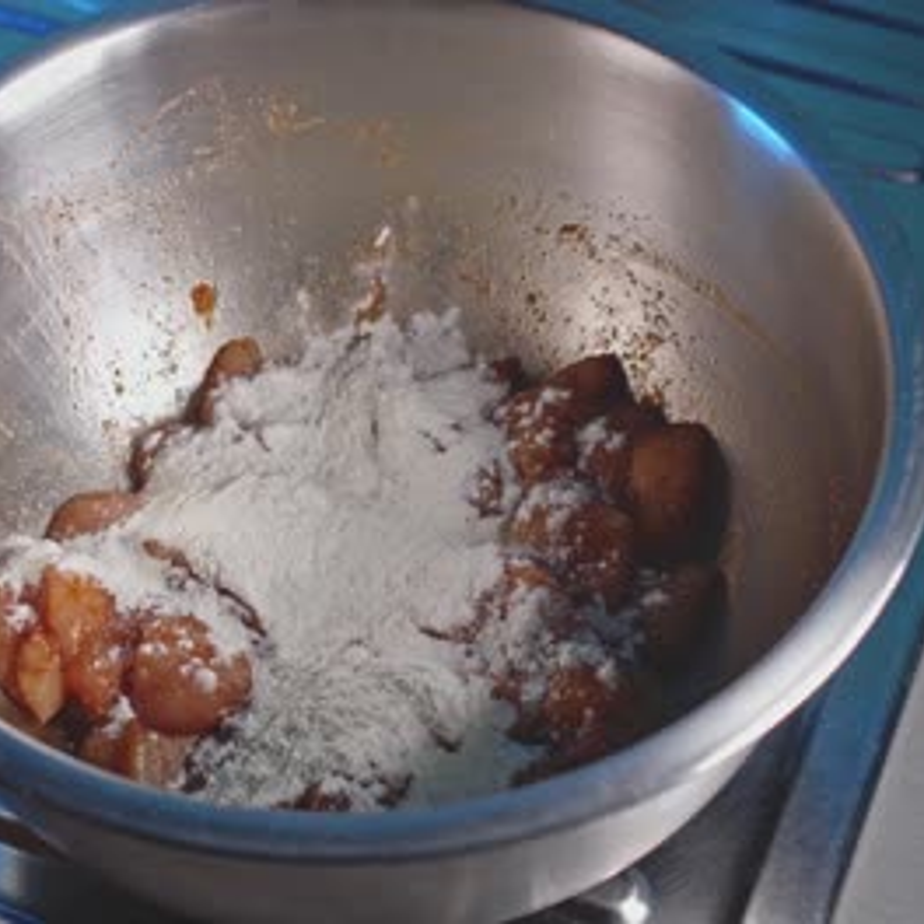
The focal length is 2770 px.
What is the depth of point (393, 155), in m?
0.630
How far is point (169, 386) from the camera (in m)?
0.647
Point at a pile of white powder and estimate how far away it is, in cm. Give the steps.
Location: (337, 572)
Endpoints: (316, 341), (358, 803)
Size in the image = sqrt((358 - 316)**2 + (803 - 341)**2) = 464 px
Actual size ~ 10.0 cm
Depth = focal length * actual size / size in the image = 2770 * 10.0 / 464 = 59.7 cm
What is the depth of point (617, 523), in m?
0.589
